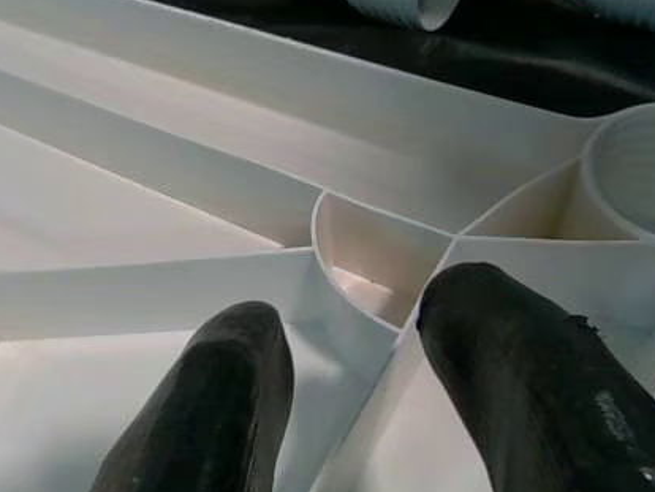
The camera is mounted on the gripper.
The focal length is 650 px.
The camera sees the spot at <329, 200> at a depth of 163 millimetres.
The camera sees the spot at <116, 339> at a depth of 162 millimetres.
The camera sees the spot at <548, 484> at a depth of 64 millimetres.
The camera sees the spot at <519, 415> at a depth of 70 millimetres.
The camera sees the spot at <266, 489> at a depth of 73 millimetres.
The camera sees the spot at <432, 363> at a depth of 101 millimetres.
